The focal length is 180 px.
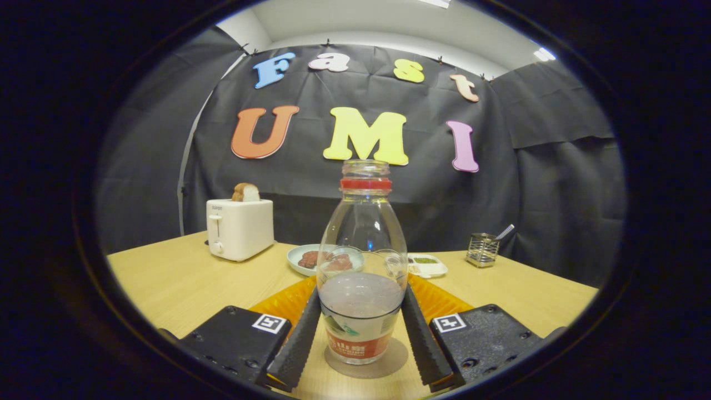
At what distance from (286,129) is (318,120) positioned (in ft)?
0.46

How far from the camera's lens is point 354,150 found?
690mm

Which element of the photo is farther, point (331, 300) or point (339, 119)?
point (339, 119)

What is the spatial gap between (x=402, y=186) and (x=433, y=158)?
0.22 m

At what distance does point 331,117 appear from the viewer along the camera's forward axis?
687 millimetres

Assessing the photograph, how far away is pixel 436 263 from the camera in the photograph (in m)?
0.45

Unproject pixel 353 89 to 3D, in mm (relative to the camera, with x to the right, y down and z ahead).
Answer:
(-39, -652, 707)

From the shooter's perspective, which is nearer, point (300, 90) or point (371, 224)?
point (371, 224)

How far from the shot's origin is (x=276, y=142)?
0.65 metres

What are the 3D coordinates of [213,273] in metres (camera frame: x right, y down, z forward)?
(-0.311, 0.159, 0.263)

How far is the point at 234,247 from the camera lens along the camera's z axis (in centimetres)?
33.4

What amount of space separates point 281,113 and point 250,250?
2.196 feet

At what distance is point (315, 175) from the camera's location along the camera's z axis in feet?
2.15

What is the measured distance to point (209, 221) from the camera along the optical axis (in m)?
0.32

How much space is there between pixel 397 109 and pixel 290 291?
0.89 metres

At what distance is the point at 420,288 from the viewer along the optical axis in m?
0.11

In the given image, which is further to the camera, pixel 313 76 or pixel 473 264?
pixel 313 76
